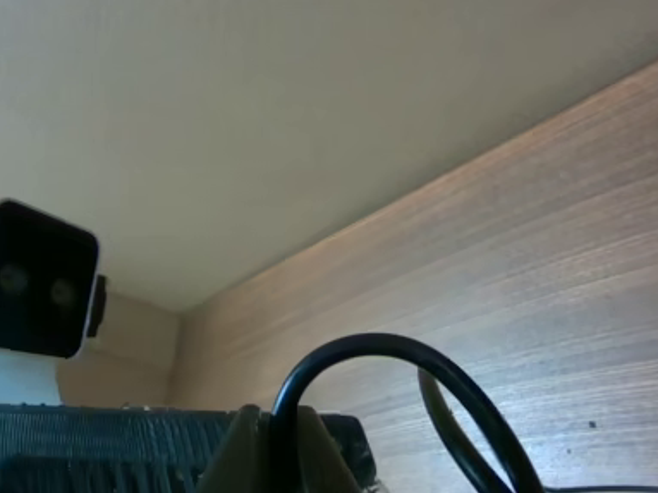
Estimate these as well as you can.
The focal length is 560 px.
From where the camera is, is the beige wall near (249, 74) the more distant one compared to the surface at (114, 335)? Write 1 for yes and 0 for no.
0
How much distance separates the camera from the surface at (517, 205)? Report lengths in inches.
Maybe 20.4 inches.
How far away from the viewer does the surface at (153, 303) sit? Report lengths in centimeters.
102.4 centimeters from the camera.
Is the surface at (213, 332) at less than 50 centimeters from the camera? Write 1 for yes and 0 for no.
0
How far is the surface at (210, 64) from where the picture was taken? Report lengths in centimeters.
49.2 centimeters, roughly.
